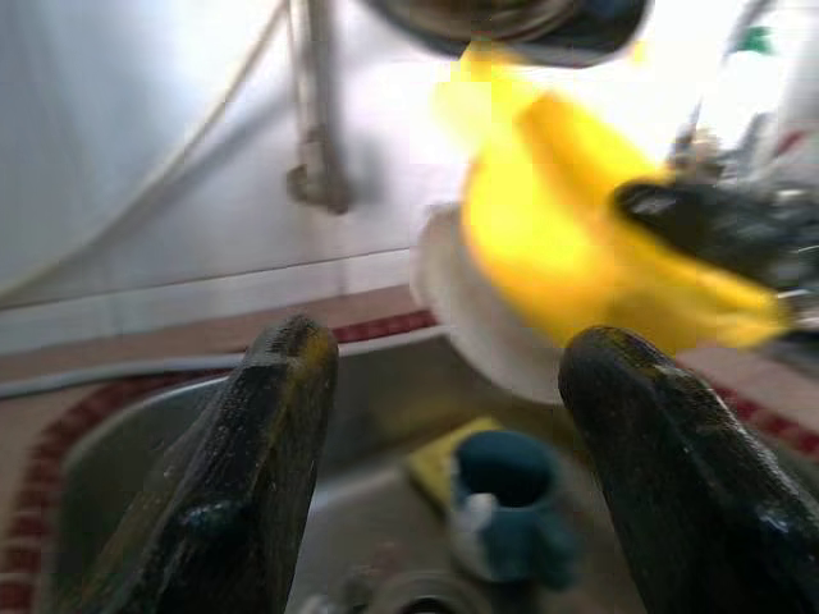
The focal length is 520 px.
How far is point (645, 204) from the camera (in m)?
0.20
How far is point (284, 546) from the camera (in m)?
0.07
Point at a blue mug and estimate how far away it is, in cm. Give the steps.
Pixel: (509, 536)
Endpoints: (513, 431), (513, 581)
Span in pixels = 581 - 431 = 150 px
True span ≈ 10.6 cm
Distance from the camera = focal length × true span / span in pixels = 520 × 10.6 / 150 = 36.7 cm
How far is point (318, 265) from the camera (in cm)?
47.6
